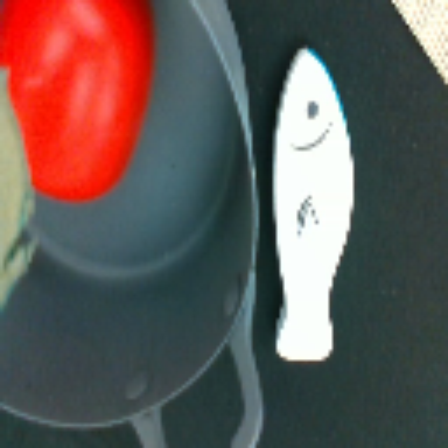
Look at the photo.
[request] If the red tomato at x=82, y=71 tows the white fish at x=313, y=162 behind it, which way is the pair heading in the image, left or right?
[reply] left
[request] Tapping the red tomato at x=82, y=71 on its left side as the camera sees it: will that move the red tomato at x=82, y=71 away from the white fish at x=313, y=162?
[reply] no
[request] Suppose the photo is turned upside down. Does the white fish at x=313, y=162 end up nearer the top than the red tomato at x=82, y=71?
[reply] yes
